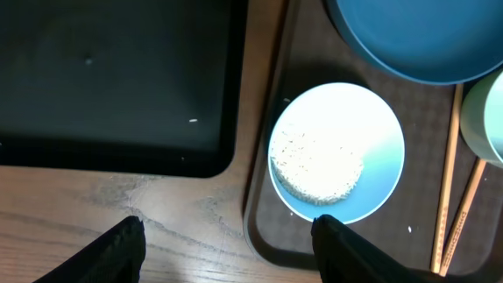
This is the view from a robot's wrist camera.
- Is the blue dish near <420, 19> positioned less than 0.2 m from the arm's fingertips?
1) Yes
2) No
- 2
- Find how much the black tray near <93, 56> is above or below the end effector axis, per the wrist camera. Use metres.
- 0.020 m up
- Can you confirm the black tray near <93, 56> lies to the right of the end effector?
1) Yes
2) No
- 2
- In which direction and by how much should the end effector translate sideways to align with the bowl near <340, 110>?
1) 0.105 m to the right
2) 0.105 m to the left
- 1
- Is the black tray near <93, 56> beyond where the jaws end up after a 0.09 m advance along their pointing direction?
1) Yes
2) No
- 1
